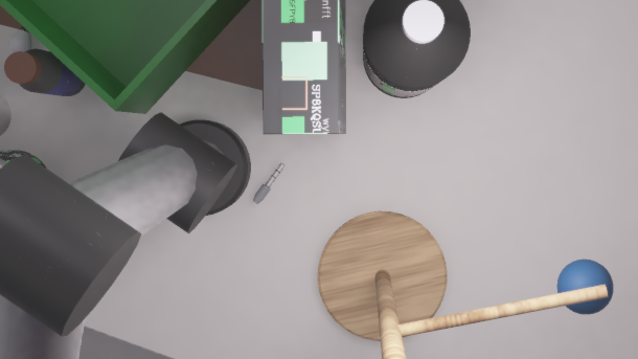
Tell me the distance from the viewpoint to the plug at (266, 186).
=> 0.956 meters.
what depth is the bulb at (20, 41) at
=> 0.949 meters.
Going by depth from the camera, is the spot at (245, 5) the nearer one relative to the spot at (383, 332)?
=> Nope.
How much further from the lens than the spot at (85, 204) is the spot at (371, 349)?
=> 0.431 meters.
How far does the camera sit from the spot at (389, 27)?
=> 0.683 meters.
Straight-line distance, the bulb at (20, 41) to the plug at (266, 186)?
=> 0.300 meters.
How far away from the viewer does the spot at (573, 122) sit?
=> 0.947 meters.
